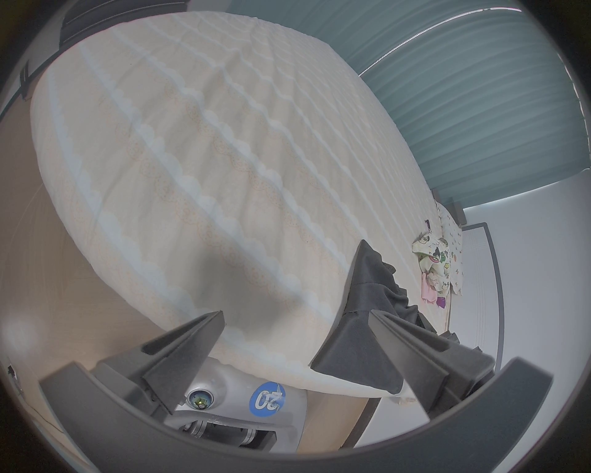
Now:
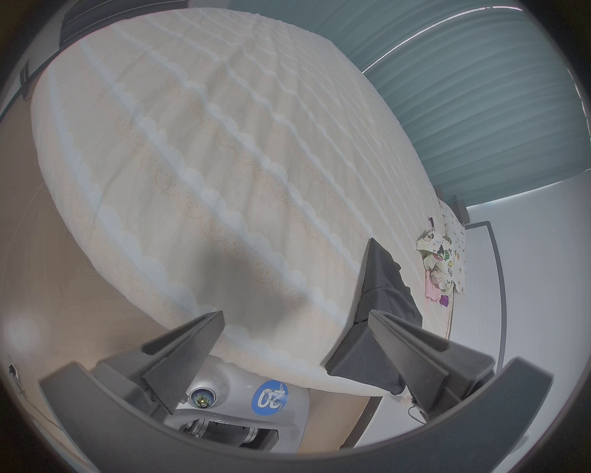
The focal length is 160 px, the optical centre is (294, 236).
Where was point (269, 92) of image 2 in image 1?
[265, 98]
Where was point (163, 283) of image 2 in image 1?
[162, 287]
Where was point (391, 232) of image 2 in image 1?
[387, 236]
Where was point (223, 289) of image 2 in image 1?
[220, 292]
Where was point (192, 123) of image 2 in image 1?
[189, 130]
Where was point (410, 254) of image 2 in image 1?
[405, 257]
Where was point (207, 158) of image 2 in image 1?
[204, 165]
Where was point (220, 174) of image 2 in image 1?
[216, 181]
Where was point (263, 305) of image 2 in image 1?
[258, 308]
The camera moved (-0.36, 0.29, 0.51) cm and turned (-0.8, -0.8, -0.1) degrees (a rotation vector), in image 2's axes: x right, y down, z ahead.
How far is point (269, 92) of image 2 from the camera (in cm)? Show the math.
Match in image 1: (265, 98)
Lens distortion: too large to triangulate
Depth ≈ 19.0 cm
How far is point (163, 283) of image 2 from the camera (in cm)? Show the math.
Match in image 1: (162, 287)
Lens distortion: too large to triangulate
Depth ≈ 9.7 cm
